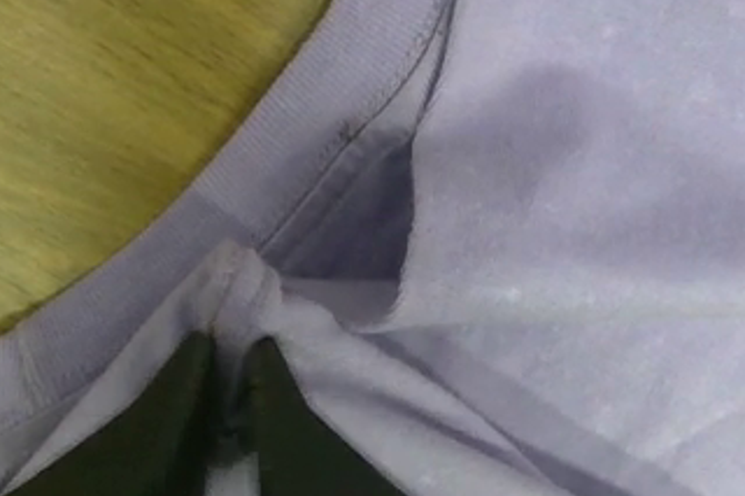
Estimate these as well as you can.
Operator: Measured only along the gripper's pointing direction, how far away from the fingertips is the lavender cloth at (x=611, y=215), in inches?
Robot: 1.0 inches.
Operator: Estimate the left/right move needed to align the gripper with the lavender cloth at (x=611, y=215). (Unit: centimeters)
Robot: Right by 6.8 centimeters.
